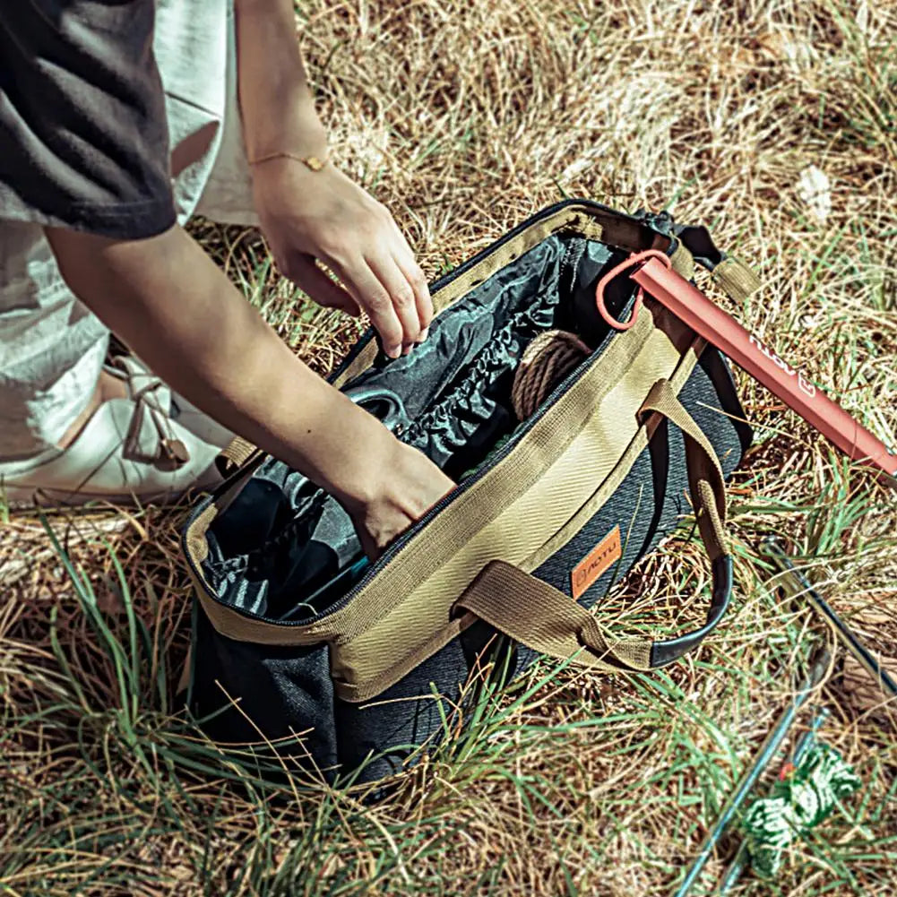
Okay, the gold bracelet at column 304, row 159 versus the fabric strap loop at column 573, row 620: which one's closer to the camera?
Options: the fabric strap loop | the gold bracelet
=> the fabric strap loop
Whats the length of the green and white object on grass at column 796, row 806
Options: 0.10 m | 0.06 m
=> 0.10 m
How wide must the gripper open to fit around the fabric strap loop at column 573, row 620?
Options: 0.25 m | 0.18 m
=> 0.18 m
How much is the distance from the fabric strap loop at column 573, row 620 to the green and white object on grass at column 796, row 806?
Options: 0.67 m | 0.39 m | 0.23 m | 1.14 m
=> 0.23 m
